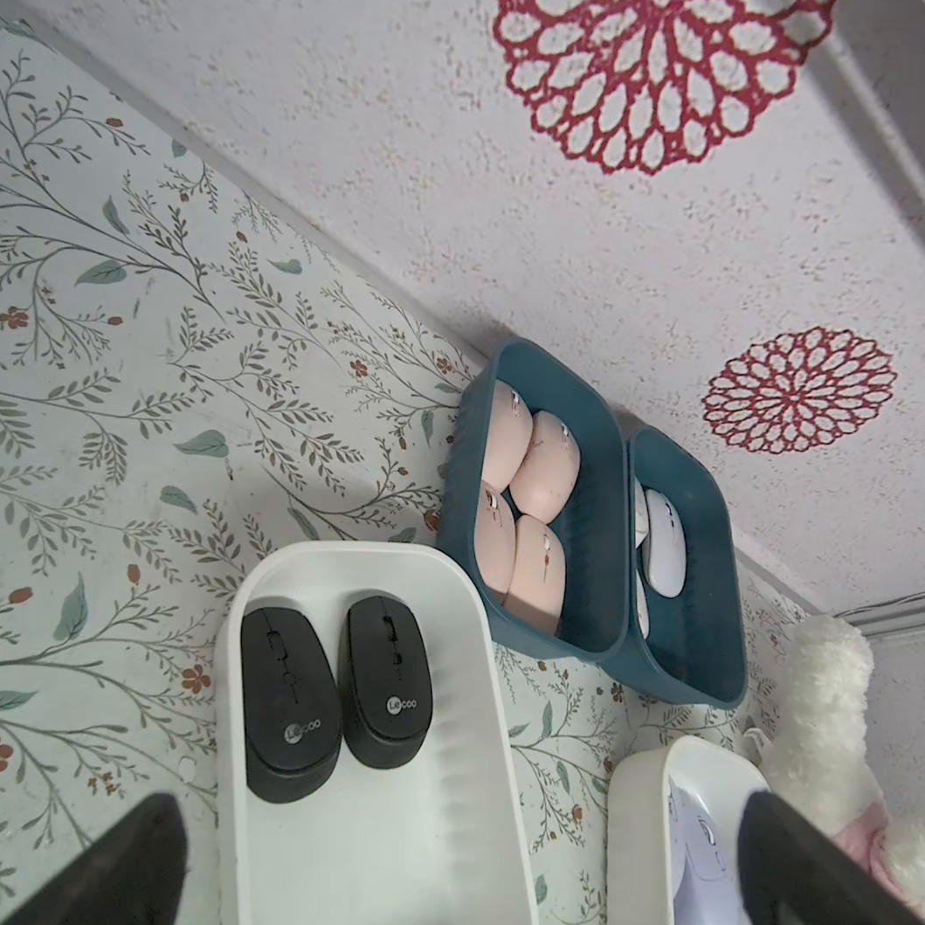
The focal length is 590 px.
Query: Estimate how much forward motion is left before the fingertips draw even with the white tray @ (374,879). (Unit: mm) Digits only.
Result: 144
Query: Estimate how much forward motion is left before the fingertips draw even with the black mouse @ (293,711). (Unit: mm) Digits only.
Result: 166
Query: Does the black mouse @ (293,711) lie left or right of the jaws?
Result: left
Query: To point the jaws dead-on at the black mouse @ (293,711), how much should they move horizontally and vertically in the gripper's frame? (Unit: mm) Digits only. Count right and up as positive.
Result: -94, -151
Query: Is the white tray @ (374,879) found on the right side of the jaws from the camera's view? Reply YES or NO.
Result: NO
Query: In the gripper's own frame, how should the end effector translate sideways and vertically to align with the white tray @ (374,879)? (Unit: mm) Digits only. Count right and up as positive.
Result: -55, -252
